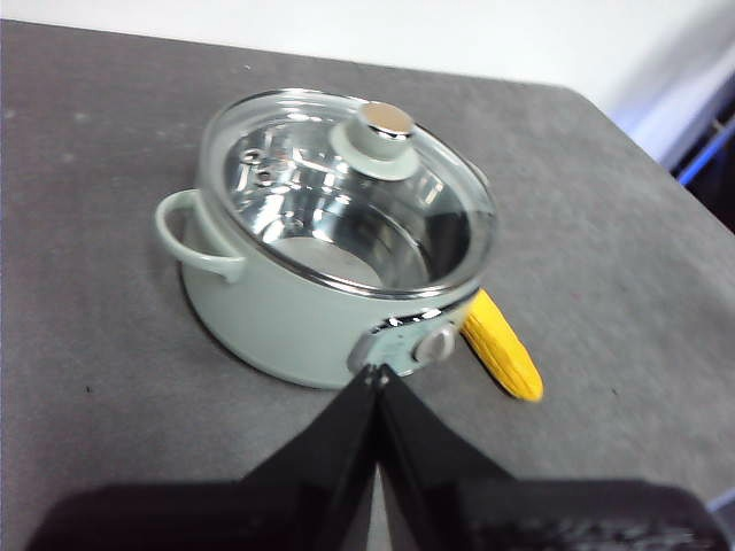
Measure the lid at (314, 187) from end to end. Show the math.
Actual size: about 23.8 cm
Edges: (200, 166), (492, 222)
Apparent size = sqrt((492 - 200)^2 + (222 - 166)^2) = 297 px
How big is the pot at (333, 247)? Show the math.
Actual size: about 22.1 cm
Edges: (198, 159), (463, 321)
Apparent size = sqrt((463 - 198)^2 + (321 - 159)^2) = 311 px
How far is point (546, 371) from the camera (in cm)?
52.8
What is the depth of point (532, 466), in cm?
44.7
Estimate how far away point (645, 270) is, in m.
0.723
